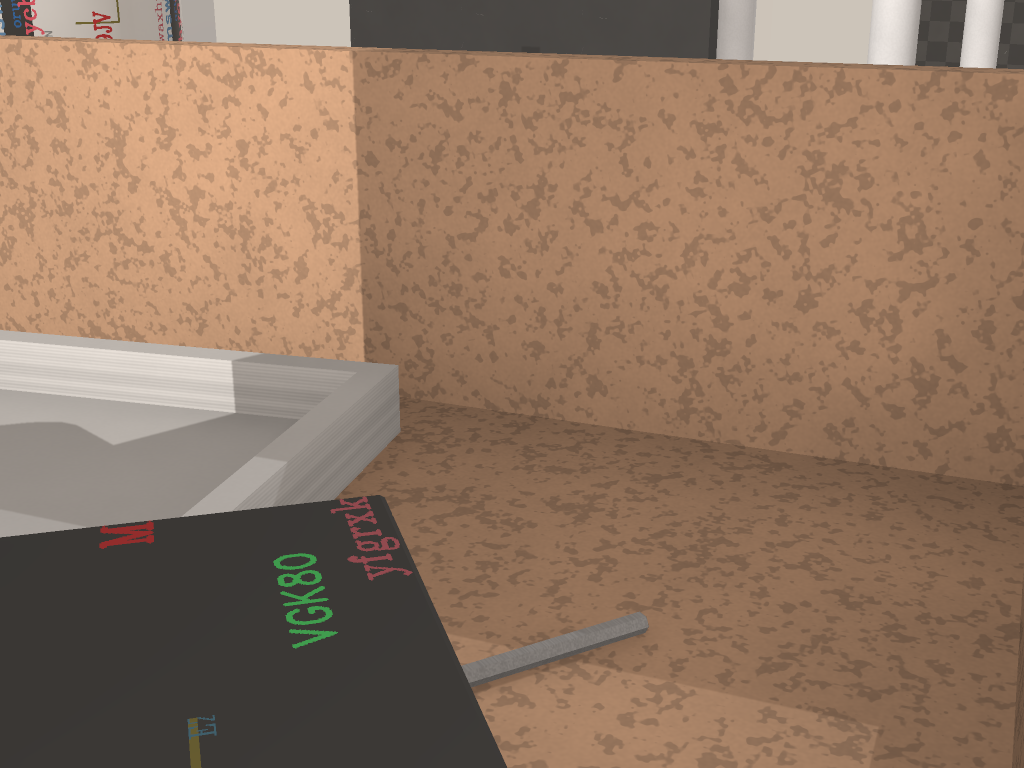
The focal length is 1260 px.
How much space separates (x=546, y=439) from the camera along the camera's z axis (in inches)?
9.79

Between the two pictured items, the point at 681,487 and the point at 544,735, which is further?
the point at 681,487

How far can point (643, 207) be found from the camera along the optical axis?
0.782 ft

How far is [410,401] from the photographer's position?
10.60 inches

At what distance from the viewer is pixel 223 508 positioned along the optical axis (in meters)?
0.185

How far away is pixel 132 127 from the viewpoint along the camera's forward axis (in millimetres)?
277

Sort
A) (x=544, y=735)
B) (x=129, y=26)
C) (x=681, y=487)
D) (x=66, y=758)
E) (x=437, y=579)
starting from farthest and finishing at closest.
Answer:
(x=129, y=26) > (x=681, y=487) > (x=437, y=579) > (x=544, y=735) > (x=66, y=758)

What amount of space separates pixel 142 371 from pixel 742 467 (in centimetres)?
12.1

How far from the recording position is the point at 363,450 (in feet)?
0.766

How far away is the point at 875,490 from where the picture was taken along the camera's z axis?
225 mm

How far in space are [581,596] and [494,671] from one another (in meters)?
0.027

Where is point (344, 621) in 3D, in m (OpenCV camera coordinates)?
(-0.017, 0.024, 0.126)

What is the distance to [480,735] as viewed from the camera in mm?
108

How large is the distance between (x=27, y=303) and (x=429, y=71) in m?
0.124

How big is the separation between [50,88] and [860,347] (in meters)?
0.185

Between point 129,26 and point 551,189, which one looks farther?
point 129,26

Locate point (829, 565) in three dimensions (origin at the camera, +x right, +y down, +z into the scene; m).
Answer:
(0.050, 0.028, 0.198)

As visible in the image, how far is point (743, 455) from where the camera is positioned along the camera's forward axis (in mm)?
241

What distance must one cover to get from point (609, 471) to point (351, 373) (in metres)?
0.053

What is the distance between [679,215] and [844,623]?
87mm

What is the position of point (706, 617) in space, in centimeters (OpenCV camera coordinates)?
(2.8, 3.4, 18.3)

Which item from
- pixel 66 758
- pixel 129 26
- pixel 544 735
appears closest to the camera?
pixel 66 758

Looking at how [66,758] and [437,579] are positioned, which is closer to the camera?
[66,758]
